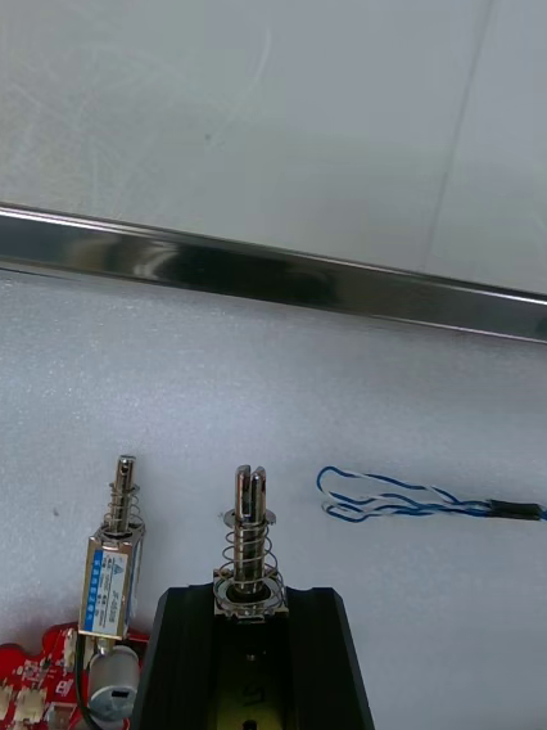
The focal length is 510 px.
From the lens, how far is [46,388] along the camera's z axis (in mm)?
140

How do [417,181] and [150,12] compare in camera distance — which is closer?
[150,12]

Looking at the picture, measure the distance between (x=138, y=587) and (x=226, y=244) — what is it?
0.12m

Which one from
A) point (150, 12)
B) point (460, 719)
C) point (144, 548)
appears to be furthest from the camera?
point (460, 719)

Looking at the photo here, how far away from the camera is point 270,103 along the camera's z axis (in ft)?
0.42

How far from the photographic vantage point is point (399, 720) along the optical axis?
0.20m

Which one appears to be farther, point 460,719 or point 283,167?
point 460,719

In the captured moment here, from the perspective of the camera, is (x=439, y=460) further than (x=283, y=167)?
Yes

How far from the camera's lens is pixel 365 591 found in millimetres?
180

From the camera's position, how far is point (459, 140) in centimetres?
13.9

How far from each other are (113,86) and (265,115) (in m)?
0.04

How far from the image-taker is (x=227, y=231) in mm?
136

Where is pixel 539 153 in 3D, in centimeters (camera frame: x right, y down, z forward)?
(7.5, -5.9, 14.3)

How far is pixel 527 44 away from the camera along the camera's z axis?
0.438 feet

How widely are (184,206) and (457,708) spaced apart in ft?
0.72

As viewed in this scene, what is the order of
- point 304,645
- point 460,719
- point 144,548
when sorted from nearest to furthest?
1. point 304,645
2. point 144,548
3. point 460,719

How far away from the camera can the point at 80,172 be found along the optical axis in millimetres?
126

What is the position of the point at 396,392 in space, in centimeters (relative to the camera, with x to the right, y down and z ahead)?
(3.7, 0.8, 15.6)

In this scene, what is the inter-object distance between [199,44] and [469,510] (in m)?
0.16

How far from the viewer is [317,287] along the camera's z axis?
116 mm

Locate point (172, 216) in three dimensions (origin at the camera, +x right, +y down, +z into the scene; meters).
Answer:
(-0.027, -0.039, 0.133)

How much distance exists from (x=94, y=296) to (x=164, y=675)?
93 mm

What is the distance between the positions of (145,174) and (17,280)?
0.144ft
